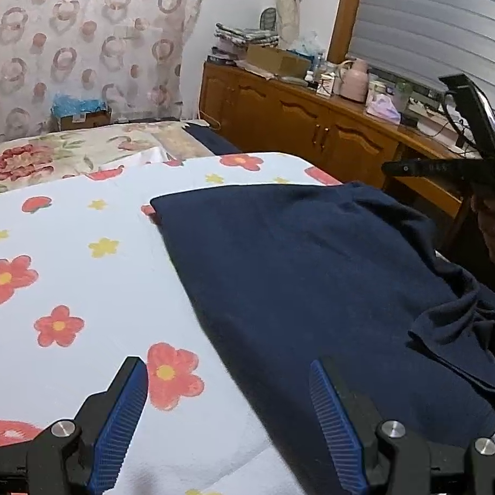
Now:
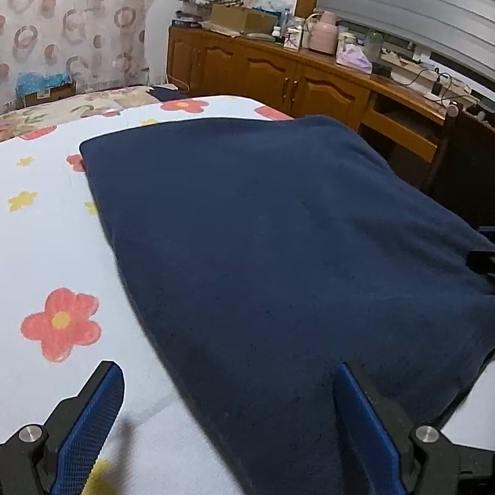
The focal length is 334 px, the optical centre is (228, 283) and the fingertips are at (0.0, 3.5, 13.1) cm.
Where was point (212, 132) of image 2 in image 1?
[273, 197]
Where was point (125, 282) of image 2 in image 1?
[210, 336]
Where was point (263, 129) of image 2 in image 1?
[317, 194]
